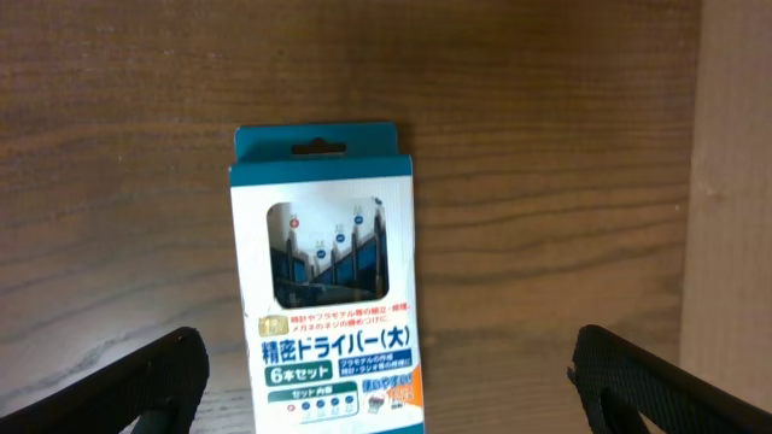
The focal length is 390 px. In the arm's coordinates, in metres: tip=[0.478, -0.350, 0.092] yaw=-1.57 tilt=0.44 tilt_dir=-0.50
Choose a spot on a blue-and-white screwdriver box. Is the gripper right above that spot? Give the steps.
Blue-and-white screwdriver box: at (320, 175)
Spot straight below the gripper: (344, 287)
Gap right in the picture ≈ -0.011 m
Gap up in the picture ≈ 0.048 m
Picture right, in the arm's axes = (cos(yaw), sin(yaw)) = (cos(-1.57), sin(-1.57)) = (0.001, -1.000)
Picture up, in the arm's axes = (-sin(yaw), cos(yaw)) = (1.000, 0.001)
Move = gap right × picture right + gap up × picture up = -0.011 × (0.001, -1.000) + 0.048 × (1.000, 0.001) = (0.048, 0.011) m
New position = tip + move = (0.478, -0.350) + (0.048, 0.011) = (0.526, -0.339) m
Distance to move = √(0.048² + 0.011²) = 0.049 m
Lined up (within 0.02 m)? 0.049 ≥ 0.02, so no
